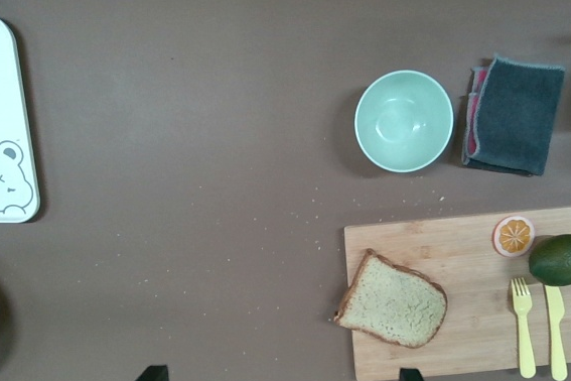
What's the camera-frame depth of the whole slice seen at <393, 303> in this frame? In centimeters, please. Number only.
54.3
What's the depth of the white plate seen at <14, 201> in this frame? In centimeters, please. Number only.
54.3
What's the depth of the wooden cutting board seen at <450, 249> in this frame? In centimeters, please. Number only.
54.5
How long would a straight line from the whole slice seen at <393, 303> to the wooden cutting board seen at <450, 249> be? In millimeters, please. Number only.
111
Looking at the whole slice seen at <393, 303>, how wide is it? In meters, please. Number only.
0.140
